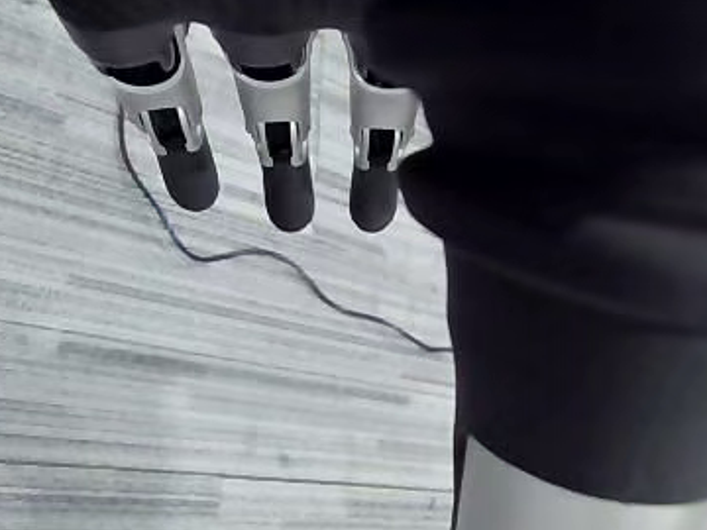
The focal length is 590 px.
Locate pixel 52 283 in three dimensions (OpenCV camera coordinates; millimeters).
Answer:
(-285, 19, 589)

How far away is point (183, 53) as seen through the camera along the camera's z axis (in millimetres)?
141

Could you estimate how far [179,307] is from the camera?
0.646 metres

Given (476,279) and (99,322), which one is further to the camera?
(99,322)

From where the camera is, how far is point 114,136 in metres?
0.664

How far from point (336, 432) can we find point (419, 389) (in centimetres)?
13.6

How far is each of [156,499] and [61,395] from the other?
0.133m

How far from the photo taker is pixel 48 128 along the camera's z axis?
629 millimetres

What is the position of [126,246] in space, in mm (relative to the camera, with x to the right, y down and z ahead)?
(-233, -18, 636)

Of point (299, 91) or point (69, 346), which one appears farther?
point (69, 346)

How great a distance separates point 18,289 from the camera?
1.884ft

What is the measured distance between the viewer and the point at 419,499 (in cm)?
72.3

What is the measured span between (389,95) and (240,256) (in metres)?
0.566

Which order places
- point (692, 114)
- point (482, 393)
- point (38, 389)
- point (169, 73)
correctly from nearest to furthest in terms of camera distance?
point (692, 114) < point (482, 393) < point (169, 73) < point (38, 389)

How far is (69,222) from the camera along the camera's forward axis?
24.15 inches

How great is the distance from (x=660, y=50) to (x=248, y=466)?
0.645 meters

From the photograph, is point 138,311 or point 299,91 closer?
point 299,91

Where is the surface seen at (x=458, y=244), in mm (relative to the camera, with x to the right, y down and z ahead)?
(11, -2, 60)

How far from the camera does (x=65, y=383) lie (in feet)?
1.876

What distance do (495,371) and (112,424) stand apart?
0.590 meters

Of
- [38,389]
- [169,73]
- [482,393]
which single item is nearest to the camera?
[482,393]

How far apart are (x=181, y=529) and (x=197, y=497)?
31mm

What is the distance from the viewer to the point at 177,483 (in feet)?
1.942
